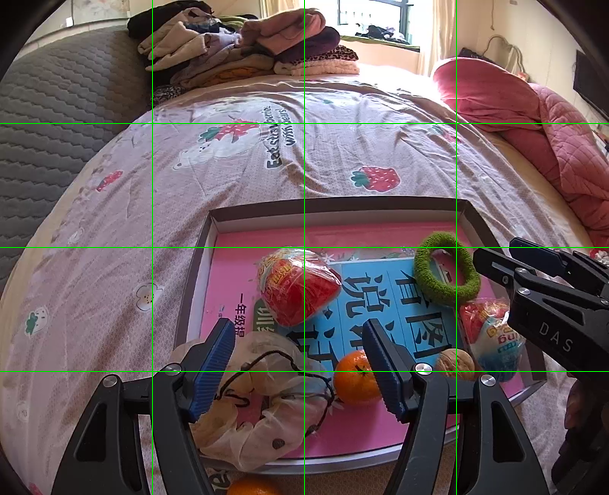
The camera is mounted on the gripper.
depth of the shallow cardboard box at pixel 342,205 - 24 centimetres
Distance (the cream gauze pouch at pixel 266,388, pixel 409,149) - 40 centimetres
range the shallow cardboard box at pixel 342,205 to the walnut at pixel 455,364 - 18 centimetres
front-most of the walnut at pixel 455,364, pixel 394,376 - Pixel 394,376
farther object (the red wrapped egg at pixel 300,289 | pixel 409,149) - Pixel 409,149
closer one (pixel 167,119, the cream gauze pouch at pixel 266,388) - The cream gauze pouch at pixel 266,388
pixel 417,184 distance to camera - 29 centimetres
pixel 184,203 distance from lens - 28 centimetres
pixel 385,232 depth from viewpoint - 24 centimetres
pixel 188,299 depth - 18 centimetres
